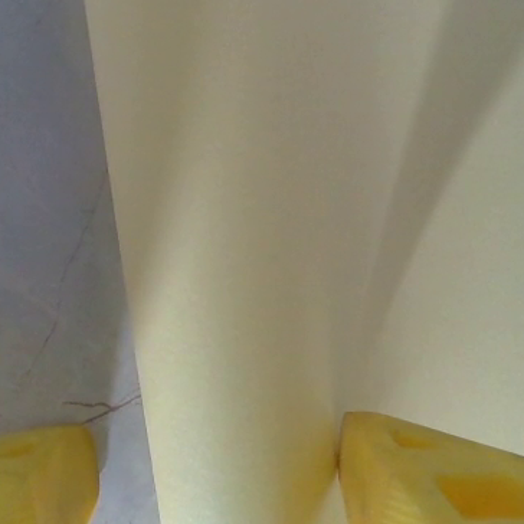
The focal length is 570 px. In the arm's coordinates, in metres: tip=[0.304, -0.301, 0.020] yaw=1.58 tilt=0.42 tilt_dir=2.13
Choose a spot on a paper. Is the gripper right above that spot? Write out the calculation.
Paper: pixel (327, 141)
Spot straight below the gripper: (201, 432)
Offset right in the image ≈ 0.021 m
Offset up in the image ≈ 0.049 m
Image right, in the arm's axes = (cos(yaw), sin(yaw)) = (cos(1.58), sin(1.58)) = (-0.009, 1.000)
Image up, in the arm's axes = (-sin(yaw), cos(yaw)) = (-1.000, -0.009)
Move = offset right × image right + offset up × image up = 0.021 × (-0.009, 1.000) + 0.049 × (-1.000, -0.009) = (-0.049, 0.021) m
Target = tip + move = (0.304, -0.301) + (-0.049, 0.021) = (0.255, -0.280) m
Length of the move = √((-0.049)² + 0.021²) = 0.053 m
Lined up (within 0.02 m)? 0.053 ≥ 0.02, so no
